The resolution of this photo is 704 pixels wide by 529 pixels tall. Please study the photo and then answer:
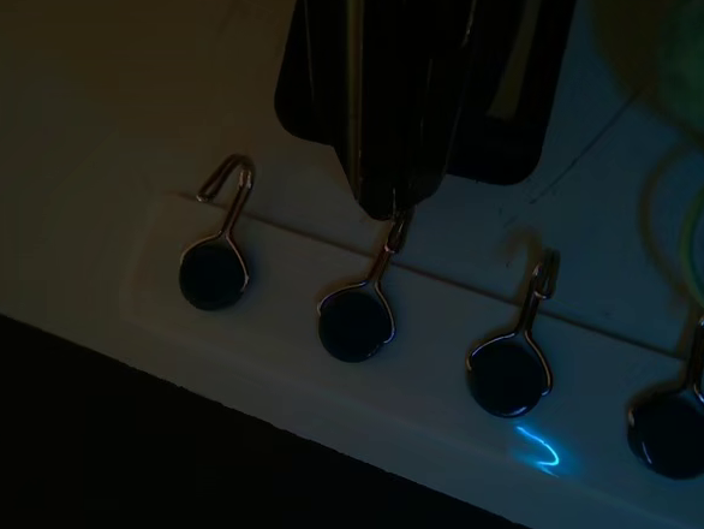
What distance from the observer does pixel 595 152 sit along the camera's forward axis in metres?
0.123

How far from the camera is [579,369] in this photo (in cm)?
12.6

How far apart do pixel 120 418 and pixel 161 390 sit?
0.017 metres

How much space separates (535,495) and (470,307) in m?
0.055

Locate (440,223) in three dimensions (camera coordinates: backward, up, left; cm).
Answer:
(-13.1, 1.1, -2.4)

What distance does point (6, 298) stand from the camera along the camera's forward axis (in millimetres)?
156

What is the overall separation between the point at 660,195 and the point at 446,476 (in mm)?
94

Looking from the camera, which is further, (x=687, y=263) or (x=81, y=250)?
(x=81, y=250)

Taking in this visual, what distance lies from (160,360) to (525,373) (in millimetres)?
109

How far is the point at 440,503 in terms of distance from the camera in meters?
0.134

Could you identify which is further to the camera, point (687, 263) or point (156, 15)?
point (156, 15)

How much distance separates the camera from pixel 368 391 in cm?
13.7

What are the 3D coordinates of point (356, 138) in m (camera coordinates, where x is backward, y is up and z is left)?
(-0.081, 0.021, -0.001)

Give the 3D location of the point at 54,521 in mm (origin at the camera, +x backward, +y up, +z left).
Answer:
(-152, -83, 97)

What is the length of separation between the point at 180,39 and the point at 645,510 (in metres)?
0.188

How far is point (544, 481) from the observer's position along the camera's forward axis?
0.422 ft

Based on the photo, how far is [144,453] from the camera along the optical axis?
149 mm

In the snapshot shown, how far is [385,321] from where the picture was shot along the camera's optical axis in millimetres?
134

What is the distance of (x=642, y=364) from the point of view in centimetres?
12.3

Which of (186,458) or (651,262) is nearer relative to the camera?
(651,262)

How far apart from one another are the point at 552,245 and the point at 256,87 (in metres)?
0.095
